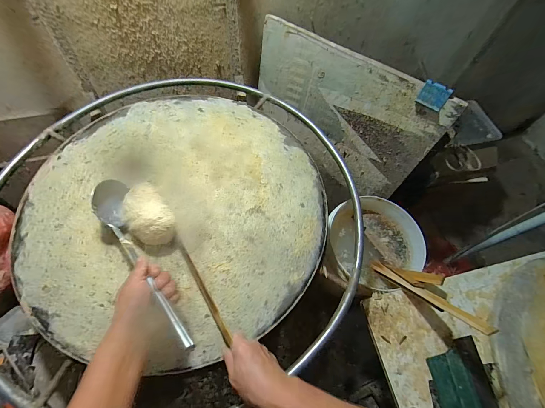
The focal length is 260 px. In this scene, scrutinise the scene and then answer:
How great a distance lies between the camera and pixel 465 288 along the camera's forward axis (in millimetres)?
722

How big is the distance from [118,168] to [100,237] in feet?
0.545

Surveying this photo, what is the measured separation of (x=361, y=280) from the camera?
0.773 meters

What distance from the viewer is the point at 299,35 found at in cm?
76.0

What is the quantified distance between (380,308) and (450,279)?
226mm

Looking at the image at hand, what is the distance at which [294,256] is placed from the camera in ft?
1.768

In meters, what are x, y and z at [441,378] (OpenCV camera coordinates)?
(0.389, 0.403, 0.608)

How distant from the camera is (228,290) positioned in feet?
1.635

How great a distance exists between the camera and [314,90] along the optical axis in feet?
2.758

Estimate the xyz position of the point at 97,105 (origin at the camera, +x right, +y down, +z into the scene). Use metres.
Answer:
(-0.485, -0.273, 0.732)

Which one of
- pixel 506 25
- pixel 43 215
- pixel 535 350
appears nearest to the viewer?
pixel 43 215

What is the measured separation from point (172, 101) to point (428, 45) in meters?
1.003

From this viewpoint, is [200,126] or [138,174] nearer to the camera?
[138,174]

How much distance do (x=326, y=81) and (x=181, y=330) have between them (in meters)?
0.759

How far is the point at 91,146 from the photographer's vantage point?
62.3 cm

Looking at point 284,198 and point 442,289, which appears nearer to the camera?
point 284,198

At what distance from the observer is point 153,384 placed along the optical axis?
112.7cm

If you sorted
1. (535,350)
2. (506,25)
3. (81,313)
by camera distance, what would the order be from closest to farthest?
(81,313) < (535,350) < (506,25)

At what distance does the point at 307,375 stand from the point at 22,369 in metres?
1.002

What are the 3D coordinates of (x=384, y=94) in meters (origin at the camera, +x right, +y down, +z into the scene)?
(0.314, -0.308, 0.739)

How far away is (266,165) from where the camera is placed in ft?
2.078

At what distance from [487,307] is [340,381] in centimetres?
75.0

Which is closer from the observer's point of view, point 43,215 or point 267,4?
point 43,215
